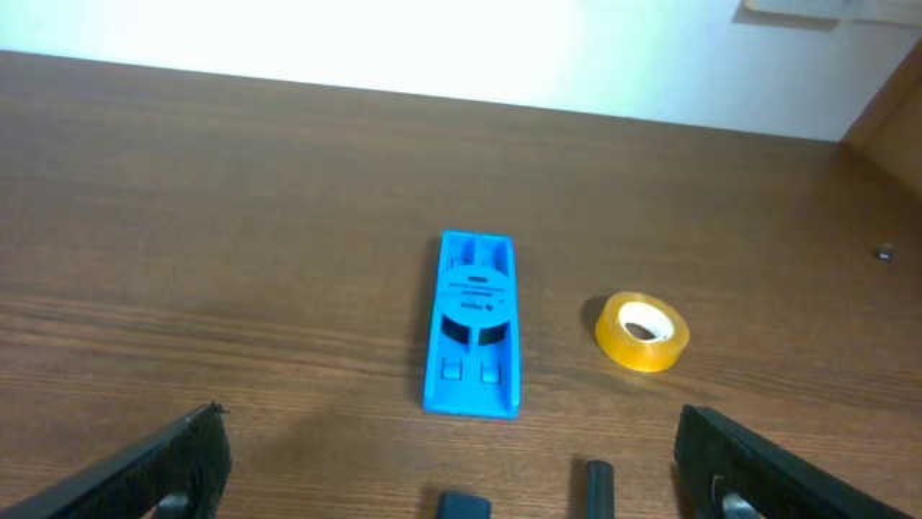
In the direction the fingers point, how far is the small yellow tape roll ahead of the jaws in cm?
16.8 cm
What's the range from the camera to the blue plastic case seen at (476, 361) in cm?
27.9 cm
How much left-right adjustment before the fingers are lined up with the blue plastic case in cm?
Right 1.0 cm
Looking down from my wrist, is the small yellow tape roll off to my left?
Nope
